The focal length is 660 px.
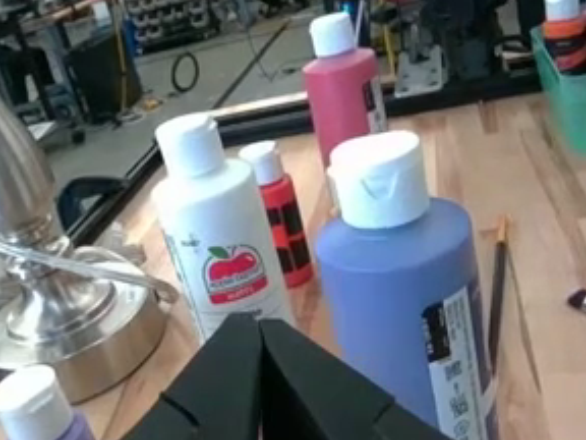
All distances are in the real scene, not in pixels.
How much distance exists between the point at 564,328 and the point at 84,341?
0.264 m

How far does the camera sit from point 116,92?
144.59 inches

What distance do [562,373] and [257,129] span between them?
0.511 meters

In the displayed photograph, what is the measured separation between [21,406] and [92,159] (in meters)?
2.981

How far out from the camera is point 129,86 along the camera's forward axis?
3725 mm

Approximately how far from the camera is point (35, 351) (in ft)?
1.227

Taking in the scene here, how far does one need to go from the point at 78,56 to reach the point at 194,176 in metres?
3.547

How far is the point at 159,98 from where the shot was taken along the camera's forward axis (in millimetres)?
3646

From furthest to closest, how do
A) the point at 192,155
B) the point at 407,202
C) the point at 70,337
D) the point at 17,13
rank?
the point at 17,13 → the point at 70,337 → the point at 192,155 → the point at 407,202

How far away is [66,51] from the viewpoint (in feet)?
11.699

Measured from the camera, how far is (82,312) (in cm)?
39.6

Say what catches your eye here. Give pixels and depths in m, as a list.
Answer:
- white cap (379, 182): 0.215 m

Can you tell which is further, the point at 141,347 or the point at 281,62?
the point at 281,62

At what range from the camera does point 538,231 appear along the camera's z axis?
452mm

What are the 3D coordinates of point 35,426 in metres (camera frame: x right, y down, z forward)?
(-0.118, 0.095, 0.286)

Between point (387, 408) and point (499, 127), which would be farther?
point (499, 127)

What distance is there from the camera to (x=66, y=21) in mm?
3779

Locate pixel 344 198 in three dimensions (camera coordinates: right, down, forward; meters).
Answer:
(0.016, -0.007, 0.224)
